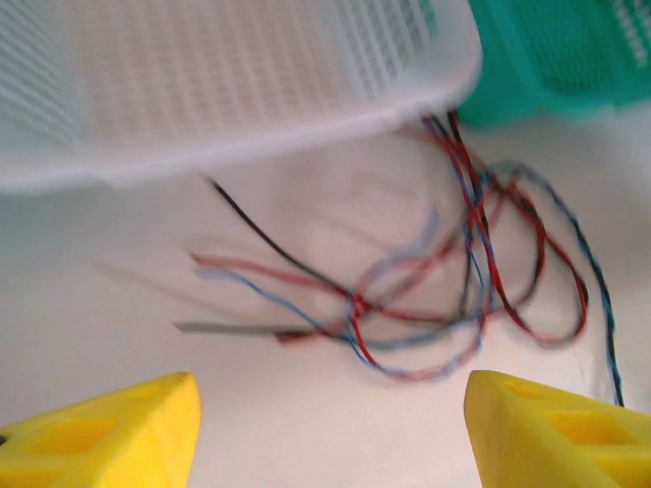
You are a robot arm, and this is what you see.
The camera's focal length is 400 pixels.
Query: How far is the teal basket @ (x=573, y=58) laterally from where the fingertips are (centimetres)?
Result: 22.5 centimetres to the right
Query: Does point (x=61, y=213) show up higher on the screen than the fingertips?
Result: Yes
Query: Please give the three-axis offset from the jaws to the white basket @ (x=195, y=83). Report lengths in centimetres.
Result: 9.5 centimetres to the left, then 5.2 centimetres up, then 23.1 centimetres forward
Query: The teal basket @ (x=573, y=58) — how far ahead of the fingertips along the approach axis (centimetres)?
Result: Around 33.8 centimetres
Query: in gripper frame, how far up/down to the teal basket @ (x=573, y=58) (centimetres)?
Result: 6.8 centimetres up
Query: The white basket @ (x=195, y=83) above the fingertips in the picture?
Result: Yes
